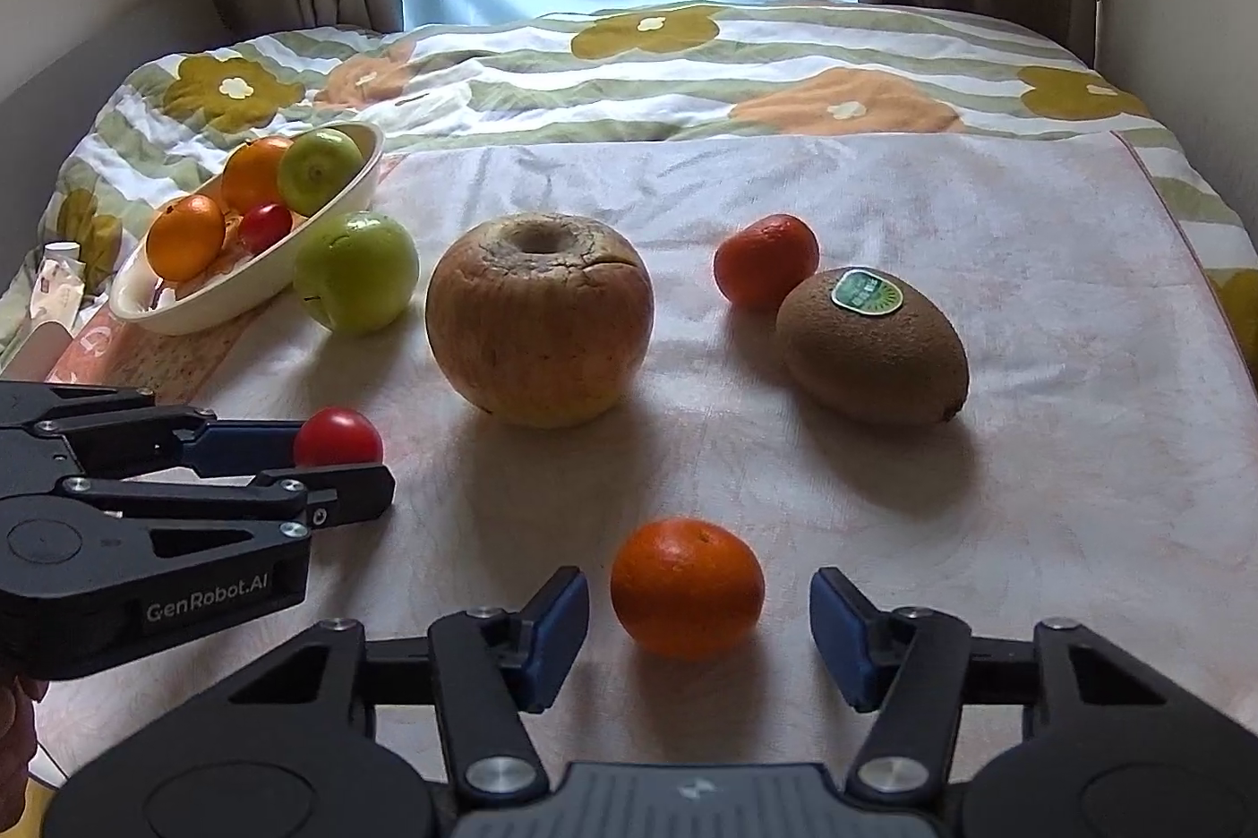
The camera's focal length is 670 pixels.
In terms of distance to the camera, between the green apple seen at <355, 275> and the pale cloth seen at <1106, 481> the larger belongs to the green apple.
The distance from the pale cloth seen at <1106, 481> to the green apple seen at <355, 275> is 281 millimeters.
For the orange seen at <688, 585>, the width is 33 millimeters.
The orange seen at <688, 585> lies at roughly 132 millimeters from the camera.
